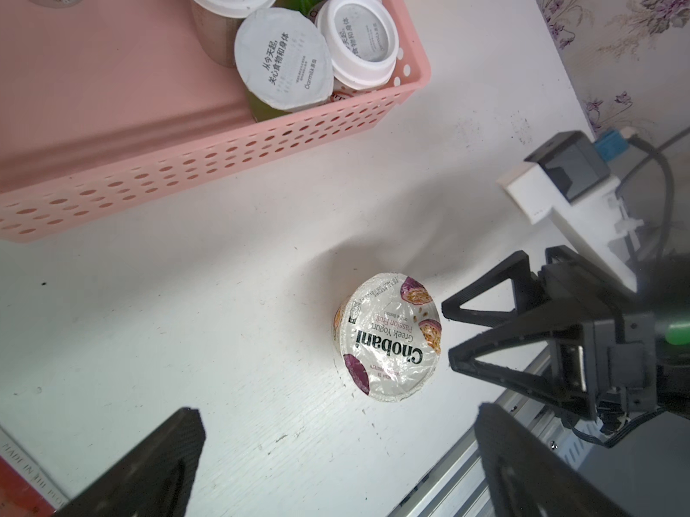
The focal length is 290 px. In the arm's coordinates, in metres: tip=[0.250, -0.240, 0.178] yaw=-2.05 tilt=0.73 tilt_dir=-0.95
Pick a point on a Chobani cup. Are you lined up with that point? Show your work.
Chobani cup: pixel (387, 324)
Spot straight below the gripper: (269, 351)
Error right in the picture ≈ 0.078 m
Error up in the picture ≈ 0.023 m
Picture right, in the arm's axes = (cos(yaw), sin(yaw)) = (cos(-2.05), sin(-2.05)) = (-0.461, -0.887)
Picture up, in the arm's axes = (-sin(yaw), cos(yaw)) = (0.887, -0.461)
Move = error right × picture right + error up × picture up = 0.078 × (-0.461, -0.887) + 0.023 × (0.887, -0.461) = (-0.016, -0.080) m
Goal = tip + move = (0.250, -0.240) + (-0.016, -0.080) = (0.234, -0.320) m
Distance to move = √((-0.016)² + (-0.080)²) = 0.082 m
Lined up (within 0.02 m)? 0.082 ≥ 0.02, so no
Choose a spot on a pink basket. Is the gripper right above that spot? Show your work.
Pink basket: pixel (89, 115)
Spot straight below the gripper: (269, 351)
Error right in the picture ≈ -0.142 m
Error up in the picture ≈ 0.172 m
Picture right, in the arm's axes = (cos(yaw), sin(yaw)) = (cos(-2.05), sin(-2.05)) = (-0.461, -0.887)
Picture up, in the arm's axes = (-sin(yaw), cos(yaw)) = (0.887, -0.461)
Move = error right × picture right + error up × picture up = -0.142 × (-0.461, -0.887) + 0.172 × (0.887, -0.461) = (0.218, 0.047) m
Goal = tip + move = (0.250, -0.240) + (0.218, 0.047) = (0.468, -0.193) m
Distance to move = √(0.218² + 0.047²) = 0.223 m
Lined up (within 0.02 m)? 0.223 ≥ 0.02, so no
